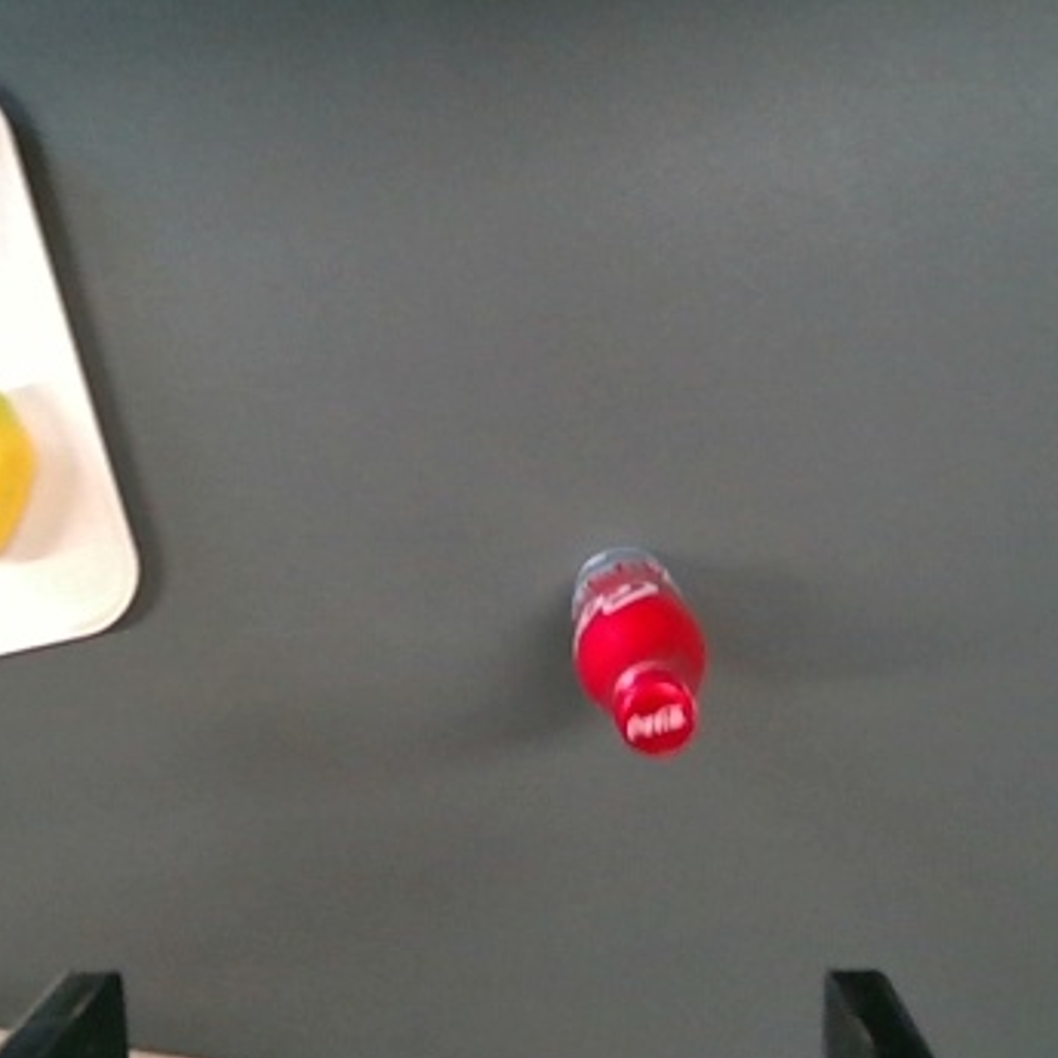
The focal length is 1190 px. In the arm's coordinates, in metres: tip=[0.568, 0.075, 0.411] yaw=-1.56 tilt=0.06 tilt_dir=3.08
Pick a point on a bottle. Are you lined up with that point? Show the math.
Bottle: at (635, 632)
Going straight down, the gripper lands at: (523, 530)
Error right in the picture ~ 0.043 m
Error up in the picture ~ -0.018 m
Picture right, in the arm's axes = (cos(yaw), sin(yaw)) = (cos(-1.56), sin(-1.56)) = (0.011, -1.000)
Picture up, in the arm's axes = (-sin(yaw), cos(yaw)) = (1.000, 0.011)
Move = error right * picture right + error up * picture up = 0.043 * (0.011, -1.000) + (-0.018) * (1.000, 0.011) = (-0.018, -0.043) m
Target = tip + move = (0.568, 0.075) + (-0.018, -0.043) = (0.550, 0.032) m
Distance to move = sqrt((-0.018)**2 + (-0.043)**2) = 0.047 m
Lined up (within 0.02 m)? 0.047 >= 0.02, so no
